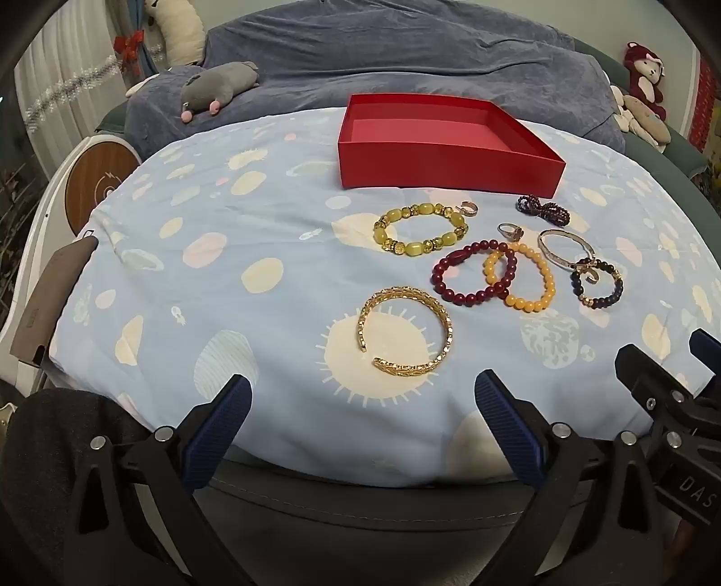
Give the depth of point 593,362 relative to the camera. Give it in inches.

approx. 5 in

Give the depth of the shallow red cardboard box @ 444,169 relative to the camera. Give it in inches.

approx. 9 in

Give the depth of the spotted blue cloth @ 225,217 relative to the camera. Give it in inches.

approx. 10 in

